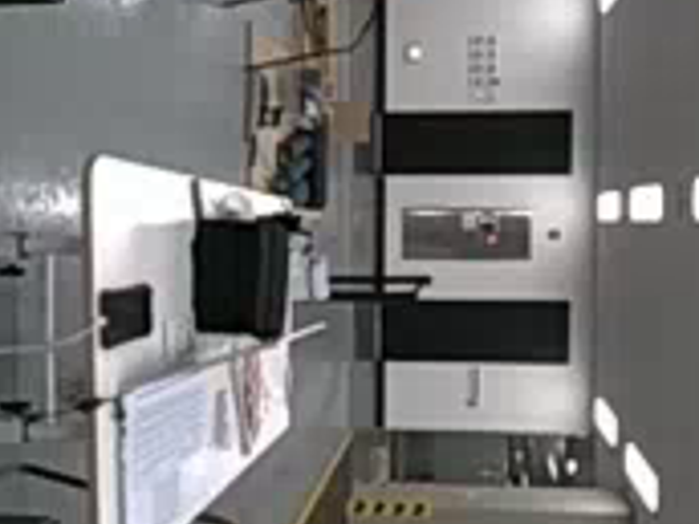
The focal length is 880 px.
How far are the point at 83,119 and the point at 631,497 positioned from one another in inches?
247.54

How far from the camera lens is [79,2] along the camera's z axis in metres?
2.910

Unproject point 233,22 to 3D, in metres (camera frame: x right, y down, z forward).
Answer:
(-0.587, -1.231, 4.526)

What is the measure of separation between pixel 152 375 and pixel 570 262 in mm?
8306

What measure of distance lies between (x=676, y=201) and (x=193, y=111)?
3.709m

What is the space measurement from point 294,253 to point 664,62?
5509 mm

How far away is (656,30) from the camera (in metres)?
6.730

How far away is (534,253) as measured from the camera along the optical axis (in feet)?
30.356

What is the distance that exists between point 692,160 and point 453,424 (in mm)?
4485

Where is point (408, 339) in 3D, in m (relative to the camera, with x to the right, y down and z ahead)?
(0.637, 0.820, 9.371)

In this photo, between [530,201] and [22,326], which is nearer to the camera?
[22,326]

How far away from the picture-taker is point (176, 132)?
144.93 inches

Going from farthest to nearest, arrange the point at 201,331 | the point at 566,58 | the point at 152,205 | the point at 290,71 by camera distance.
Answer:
the point at 566,58 > the point at 290,71 > the point at 201,331 > the point at 152,205

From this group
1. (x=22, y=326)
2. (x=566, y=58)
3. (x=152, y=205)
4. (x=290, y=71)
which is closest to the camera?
(x=152, y=205)

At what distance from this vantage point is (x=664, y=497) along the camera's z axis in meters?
6.428

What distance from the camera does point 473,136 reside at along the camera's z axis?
9300 millimetres

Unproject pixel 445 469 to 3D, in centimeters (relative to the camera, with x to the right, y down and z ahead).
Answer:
(102.2, 219.9, 930.6)

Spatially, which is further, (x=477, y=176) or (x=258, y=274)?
(x=477, y=176)

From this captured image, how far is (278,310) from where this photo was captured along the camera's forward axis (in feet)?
5.229

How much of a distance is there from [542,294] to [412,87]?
2600 millimetres

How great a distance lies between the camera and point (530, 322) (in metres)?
9.270

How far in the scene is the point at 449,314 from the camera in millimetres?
9341

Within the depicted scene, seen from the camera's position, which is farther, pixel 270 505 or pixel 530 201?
pixel 530 201
